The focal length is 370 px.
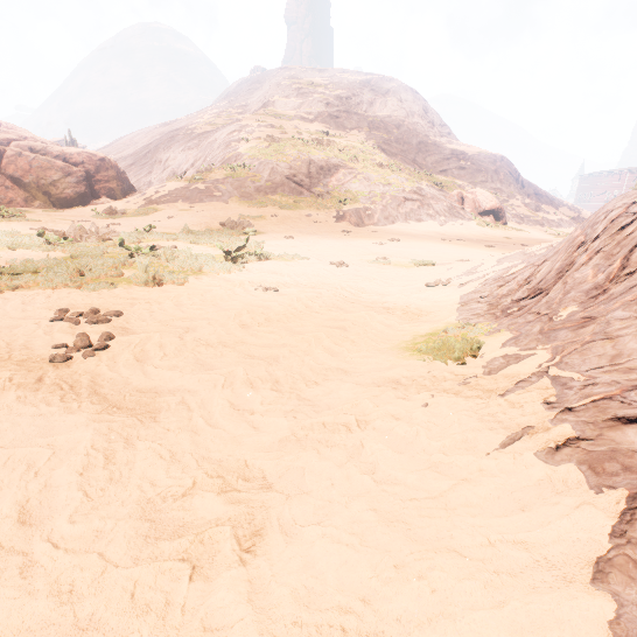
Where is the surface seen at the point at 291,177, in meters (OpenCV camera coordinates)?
(-1.82, -9.57, 25.21)

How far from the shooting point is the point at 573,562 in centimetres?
138

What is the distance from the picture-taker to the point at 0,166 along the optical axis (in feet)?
66.2

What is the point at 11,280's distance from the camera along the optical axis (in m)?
6.47

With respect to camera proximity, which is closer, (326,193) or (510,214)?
(326,193)

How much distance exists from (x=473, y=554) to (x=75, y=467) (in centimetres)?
227

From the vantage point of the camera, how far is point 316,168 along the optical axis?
2697cm

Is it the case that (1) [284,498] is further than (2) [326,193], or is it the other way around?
(2) [326,193]

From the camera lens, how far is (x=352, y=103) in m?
56.2

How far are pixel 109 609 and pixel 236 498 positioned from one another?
2.25ft

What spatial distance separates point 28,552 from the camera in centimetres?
186

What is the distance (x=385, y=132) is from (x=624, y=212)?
52728 mm

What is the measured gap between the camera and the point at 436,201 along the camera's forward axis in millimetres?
29010

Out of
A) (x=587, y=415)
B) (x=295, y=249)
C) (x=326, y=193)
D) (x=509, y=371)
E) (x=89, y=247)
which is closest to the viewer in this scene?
(x=587, y=415)

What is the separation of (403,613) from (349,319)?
14.3ft

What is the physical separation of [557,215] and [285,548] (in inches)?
2257

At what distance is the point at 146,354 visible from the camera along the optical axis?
4039 millimetres

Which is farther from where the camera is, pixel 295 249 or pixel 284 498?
pixel 295 249

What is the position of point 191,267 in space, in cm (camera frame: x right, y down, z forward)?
(-278, -113, 834)

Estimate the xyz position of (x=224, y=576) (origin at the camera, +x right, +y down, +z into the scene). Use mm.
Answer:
(-394, 1090, 1623)

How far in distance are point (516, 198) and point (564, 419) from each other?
52.4 metres

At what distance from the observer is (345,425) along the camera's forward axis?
8.83ft

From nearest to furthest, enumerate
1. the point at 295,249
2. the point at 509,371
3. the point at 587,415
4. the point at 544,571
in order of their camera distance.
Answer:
1. the point at 544,571
2. the point at 587,415
3. the point at 509,371
4. the point at 295,249
